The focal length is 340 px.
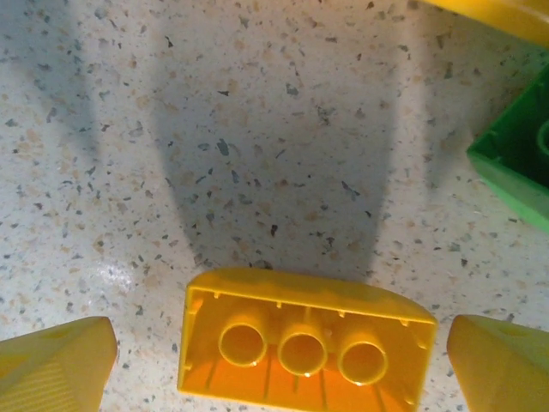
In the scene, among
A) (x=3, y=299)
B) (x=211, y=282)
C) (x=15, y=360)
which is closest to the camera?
(x=15, y=360)

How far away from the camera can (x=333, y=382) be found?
0.094 meters

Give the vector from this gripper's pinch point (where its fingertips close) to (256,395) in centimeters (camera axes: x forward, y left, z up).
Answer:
(-0.1, 0.7, -1.6)

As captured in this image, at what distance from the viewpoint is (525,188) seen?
0.081 metres

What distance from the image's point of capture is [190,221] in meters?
0.106

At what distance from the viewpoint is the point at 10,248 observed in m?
0.110

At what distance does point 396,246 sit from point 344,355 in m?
0.037

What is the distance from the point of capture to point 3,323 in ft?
0.376

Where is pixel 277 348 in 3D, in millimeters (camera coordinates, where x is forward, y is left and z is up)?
(95, 0, -39)

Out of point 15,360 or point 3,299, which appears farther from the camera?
point 3,299

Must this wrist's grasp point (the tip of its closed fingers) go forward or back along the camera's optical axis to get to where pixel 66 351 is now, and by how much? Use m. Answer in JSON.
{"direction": "back", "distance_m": 0.019}

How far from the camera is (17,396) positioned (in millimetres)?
60

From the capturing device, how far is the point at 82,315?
0.370 feet

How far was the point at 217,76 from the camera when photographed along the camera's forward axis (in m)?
0.099

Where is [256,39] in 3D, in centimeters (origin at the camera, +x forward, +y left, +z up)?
(9.7, 0.6, 4.9)

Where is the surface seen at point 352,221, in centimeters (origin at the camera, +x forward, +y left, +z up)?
(10.3, -2.3, -0.4)

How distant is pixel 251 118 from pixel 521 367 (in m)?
0.088

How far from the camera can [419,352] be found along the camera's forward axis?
86 millimetres

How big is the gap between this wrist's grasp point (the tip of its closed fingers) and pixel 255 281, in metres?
0.016

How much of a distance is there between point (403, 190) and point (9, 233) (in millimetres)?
128

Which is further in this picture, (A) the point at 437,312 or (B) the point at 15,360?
(A) the point at 437,312

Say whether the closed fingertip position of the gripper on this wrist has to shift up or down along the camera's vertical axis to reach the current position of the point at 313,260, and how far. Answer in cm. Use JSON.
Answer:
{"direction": "up", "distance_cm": 1.9}

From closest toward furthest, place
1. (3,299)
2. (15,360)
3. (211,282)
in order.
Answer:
(15,360) → (211,282) → (3,299)

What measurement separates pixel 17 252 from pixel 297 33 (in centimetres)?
11.4

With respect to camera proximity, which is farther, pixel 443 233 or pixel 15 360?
pixel 443 233

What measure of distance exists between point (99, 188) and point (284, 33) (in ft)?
0.242

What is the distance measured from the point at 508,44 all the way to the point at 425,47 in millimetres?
23
